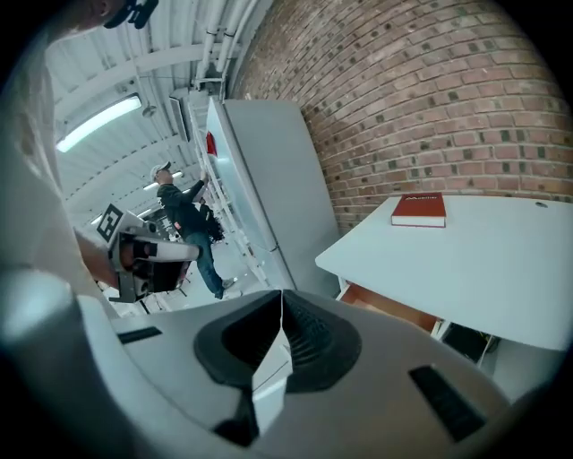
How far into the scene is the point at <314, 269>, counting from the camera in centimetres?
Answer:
around 87.8 cm
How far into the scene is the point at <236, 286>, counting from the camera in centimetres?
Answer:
around 165.0 cm
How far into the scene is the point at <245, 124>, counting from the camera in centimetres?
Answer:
around 58.8 cm
